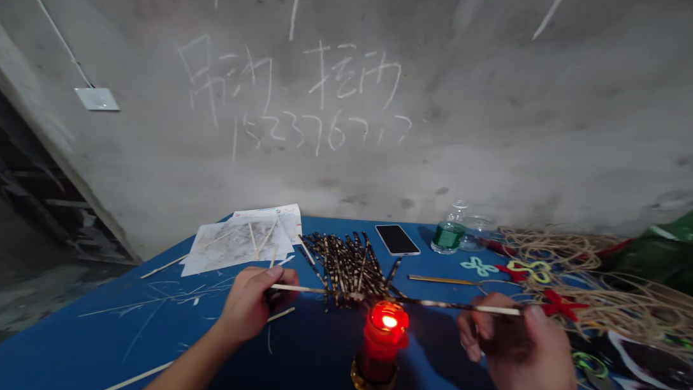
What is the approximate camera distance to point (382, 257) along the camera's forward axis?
461 mm

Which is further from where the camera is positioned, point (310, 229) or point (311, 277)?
point (310, 229)

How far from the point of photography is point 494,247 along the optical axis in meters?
0.505

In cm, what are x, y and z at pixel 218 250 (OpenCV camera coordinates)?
(-32.0, 18.2, 48.0)

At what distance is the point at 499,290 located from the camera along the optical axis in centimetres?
37.9

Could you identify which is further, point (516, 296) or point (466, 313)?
point (516, 296)

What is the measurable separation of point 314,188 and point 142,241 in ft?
3.221

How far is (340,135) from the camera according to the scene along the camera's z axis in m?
0.595

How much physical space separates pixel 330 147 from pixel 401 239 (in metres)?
0.409

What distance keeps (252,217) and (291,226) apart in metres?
0.164

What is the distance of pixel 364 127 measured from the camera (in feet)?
1.891

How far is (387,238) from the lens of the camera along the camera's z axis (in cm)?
54.9

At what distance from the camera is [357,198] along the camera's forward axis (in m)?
0.689

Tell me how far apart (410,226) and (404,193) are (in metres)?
0.141

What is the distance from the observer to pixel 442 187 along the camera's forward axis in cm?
62.8

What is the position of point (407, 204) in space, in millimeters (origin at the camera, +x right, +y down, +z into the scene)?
(206, 42, 675)

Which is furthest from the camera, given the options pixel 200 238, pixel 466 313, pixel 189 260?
pixel 200 238

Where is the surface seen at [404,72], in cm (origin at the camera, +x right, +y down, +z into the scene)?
(13.8, -38.5, 51.0)

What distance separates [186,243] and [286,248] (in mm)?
271

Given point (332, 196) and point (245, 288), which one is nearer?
point (245, 288)

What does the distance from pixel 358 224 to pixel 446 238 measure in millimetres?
275

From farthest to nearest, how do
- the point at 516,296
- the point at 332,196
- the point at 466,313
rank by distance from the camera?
the point at 332,196, the point at 516,296, the point at 466,313

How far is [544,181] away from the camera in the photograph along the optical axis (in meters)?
0.588
